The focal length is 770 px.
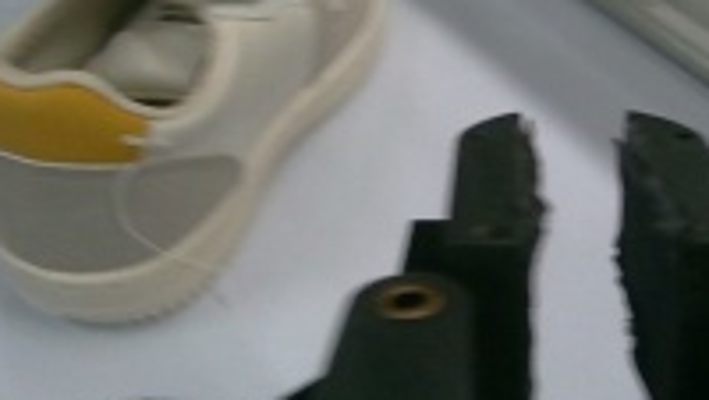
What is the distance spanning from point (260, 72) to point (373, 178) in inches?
2.07

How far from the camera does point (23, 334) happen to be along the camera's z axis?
0.23 m

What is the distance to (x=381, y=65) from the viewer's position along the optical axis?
11.18 inches

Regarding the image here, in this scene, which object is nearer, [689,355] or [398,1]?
[689,355]

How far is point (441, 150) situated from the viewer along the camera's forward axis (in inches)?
10.00

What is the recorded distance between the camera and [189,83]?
0.23m

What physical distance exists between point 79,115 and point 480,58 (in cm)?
14.8

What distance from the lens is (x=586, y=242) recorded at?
226 millimetres

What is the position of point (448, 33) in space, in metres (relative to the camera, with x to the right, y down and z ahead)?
(0.036, -0.064, 0.294)

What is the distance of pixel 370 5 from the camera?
0.27 metres

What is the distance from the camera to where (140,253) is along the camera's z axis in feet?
0.68

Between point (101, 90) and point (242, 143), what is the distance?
44mm

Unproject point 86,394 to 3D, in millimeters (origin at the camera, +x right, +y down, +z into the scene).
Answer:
(-64, 48, 212)

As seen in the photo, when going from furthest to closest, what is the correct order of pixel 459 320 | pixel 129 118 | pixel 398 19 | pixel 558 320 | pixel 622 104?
pixel 398 19 > pixel 622 104 > pixel 558 320 > pixel 129 118 > pixel 459 320

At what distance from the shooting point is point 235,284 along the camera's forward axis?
22.8cm

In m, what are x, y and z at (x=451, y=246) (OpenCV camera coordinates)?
(0.010, 0.005, 0.078)

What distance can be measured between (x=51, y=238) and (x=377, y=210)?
0.286 feet

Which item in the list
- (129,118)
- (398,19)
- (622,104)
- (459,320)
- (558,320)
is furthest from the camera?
(398,19)

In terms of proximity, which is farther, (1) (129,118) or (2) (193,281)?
(2) (193,281)

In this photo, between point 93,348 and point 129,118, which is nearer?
point 129,118

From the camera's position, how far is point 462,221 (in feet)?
0.27

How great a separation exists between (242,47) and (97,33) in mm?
41

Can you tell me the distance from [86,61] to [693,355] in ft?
0.61
